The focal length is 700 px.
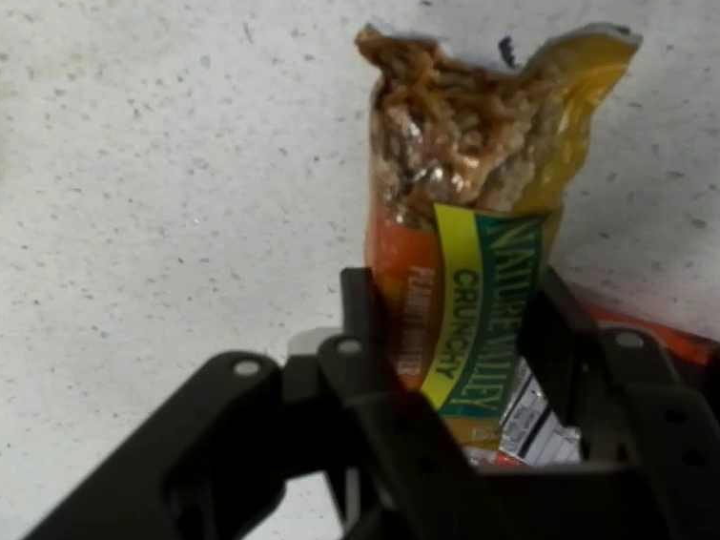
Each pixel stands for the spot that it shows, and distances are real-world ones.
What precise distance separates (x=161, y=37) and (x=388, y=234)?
0.084 meters

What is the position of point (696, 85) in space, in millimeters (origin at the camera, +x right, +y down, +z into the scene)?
(84, -46, 177)

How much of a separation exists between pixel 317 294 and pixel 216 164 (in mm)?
58

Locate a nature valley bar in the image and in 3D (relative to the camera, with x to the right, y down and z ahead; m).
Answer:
[468, 158], at (0.020, -0.021, 0.131)

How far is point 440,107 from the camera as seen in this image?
129 millimetres

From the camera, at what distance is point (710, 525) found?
7.9 centimetres

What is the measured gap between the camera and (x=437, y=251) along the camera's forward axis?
5.65 inches

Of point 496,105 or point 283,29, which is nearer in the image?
point 496,105

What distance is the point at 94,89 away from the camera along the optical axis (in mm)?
188

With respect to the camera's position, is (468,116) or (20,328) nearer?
(468,116)

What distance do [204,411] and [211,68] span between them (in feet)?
0.351

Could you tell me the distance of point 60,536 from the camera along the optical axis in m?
0.082

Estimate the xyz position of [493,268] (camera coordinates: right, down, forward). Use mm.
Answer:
(27, 0, 145)

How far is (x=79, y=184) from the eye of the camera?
0.210 meters

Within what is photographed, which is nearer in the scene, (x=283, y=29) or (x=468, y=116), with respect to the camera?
(x=468, y=116)

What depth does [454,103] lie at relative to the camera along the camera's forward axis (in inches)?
5.05

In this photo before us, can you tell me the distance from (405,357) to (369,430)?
6.5 cm

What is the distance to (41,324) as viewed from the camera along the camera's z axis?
256mm
